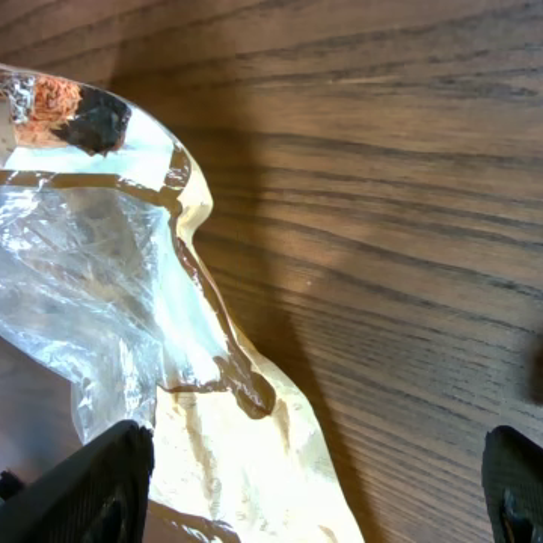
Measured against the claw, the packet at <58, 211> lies left.
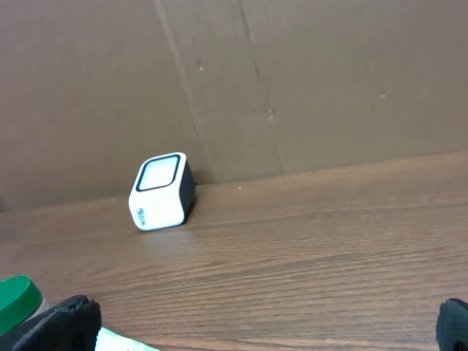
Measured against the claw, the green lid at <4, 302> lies left.
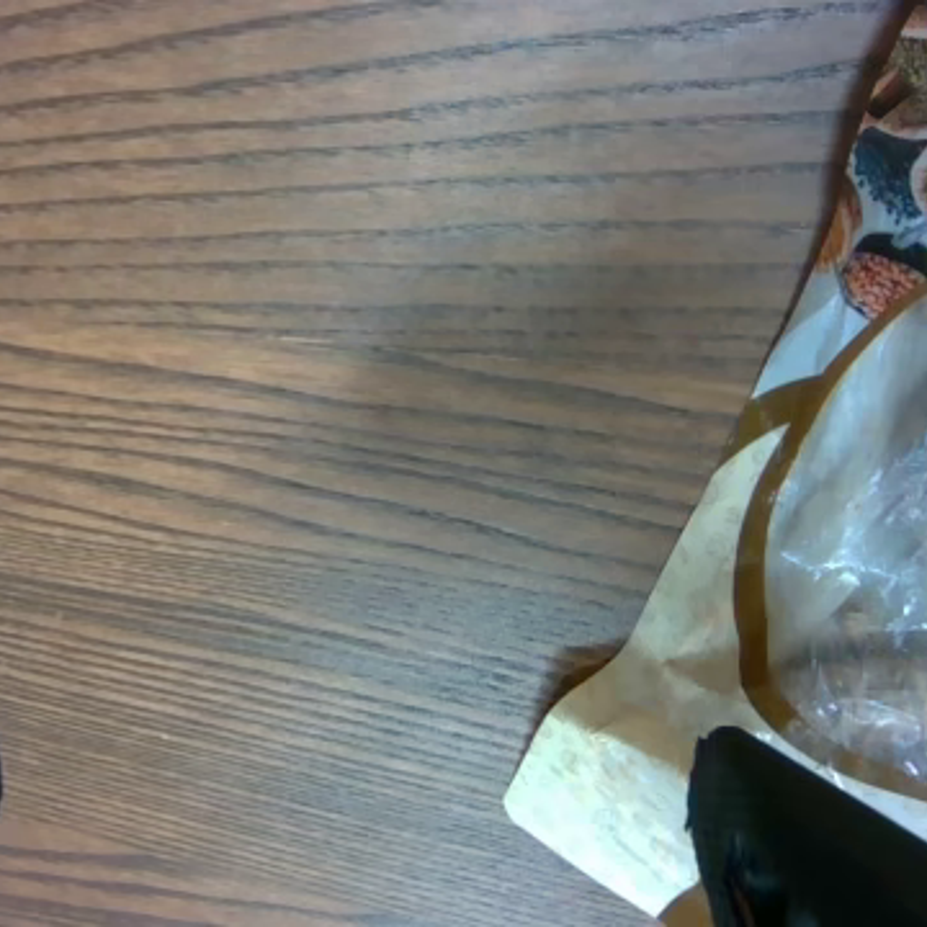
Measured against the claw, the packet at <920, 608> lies right.
